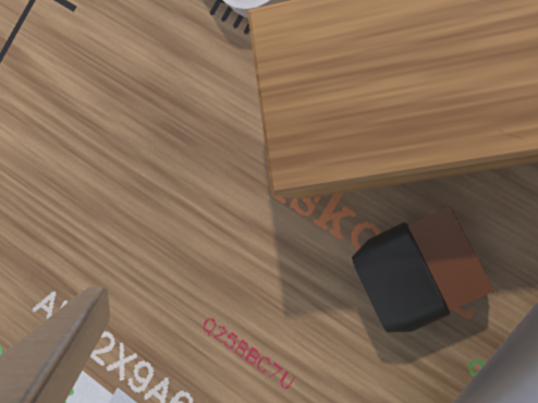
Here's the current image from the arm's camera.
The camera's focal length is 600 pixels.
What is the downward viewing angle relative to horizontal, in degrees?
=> 73°
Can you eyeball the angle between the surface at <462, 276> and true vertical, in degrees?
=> 90°
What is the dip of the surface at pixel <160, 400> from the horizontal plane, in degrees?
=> 0°
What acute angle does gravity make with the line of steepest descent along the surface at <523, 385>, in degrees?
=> 37°
